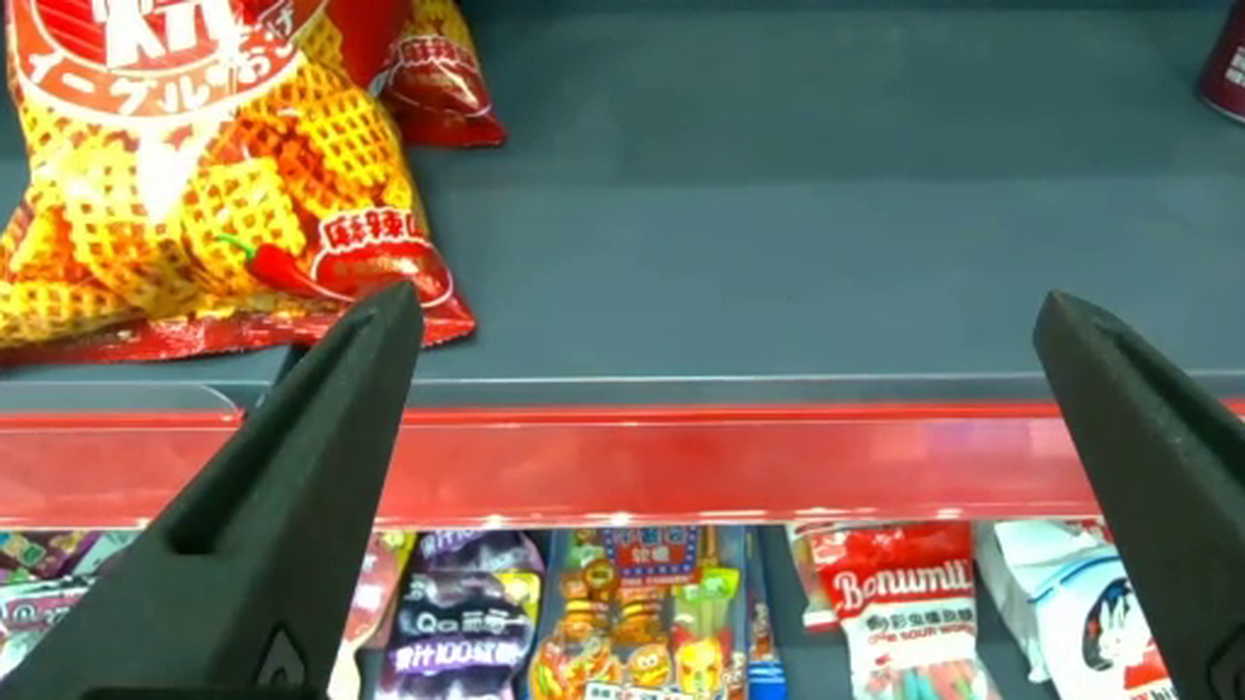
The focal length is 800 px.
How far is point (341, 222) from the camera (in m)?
0.214
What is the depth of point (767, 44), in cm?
37.7
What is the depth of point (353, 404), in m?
0.098
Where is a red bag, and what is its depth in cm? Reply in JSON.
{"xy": [188, 117], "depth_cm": 20.3}
